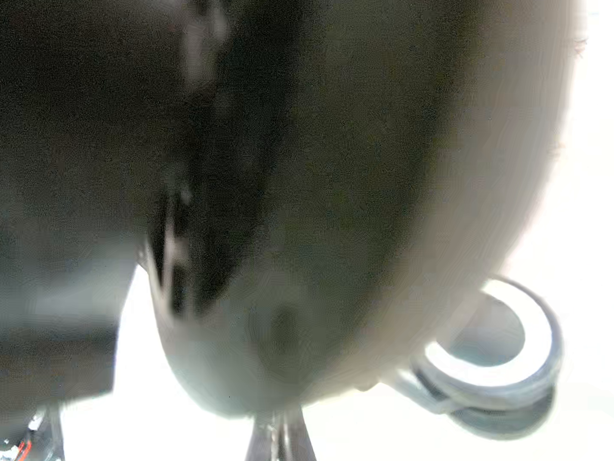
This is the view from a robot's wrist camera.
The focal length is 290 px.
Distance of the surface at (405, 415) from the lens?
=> 162 millimetres
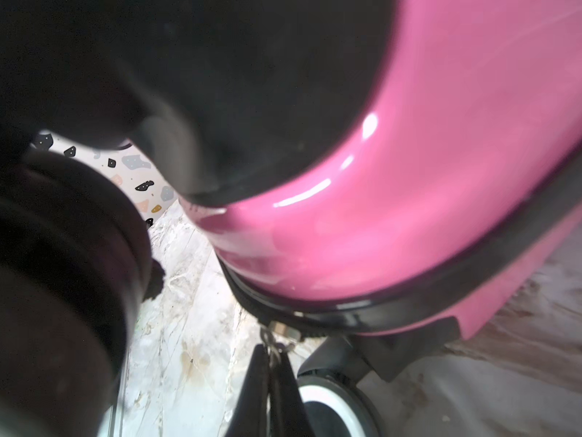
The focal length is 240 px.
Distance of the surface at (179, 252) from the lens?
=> 383 millimetres
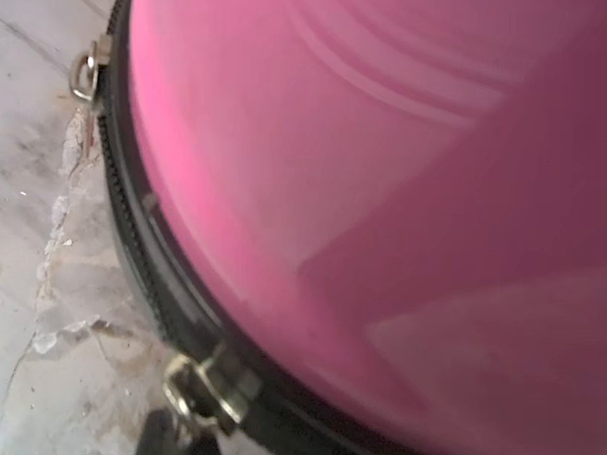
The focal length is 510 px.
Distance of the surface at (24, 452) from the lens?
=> 165 millimetres
